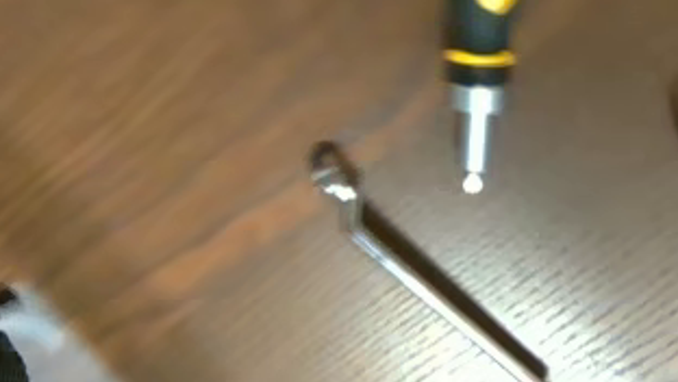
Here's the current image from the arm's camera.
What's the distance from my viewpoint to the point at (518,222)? 289 mm
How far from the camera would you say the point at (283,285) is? 314 mm
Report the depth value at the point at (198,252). 316 mm
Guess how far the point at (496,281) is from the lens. 298 mm
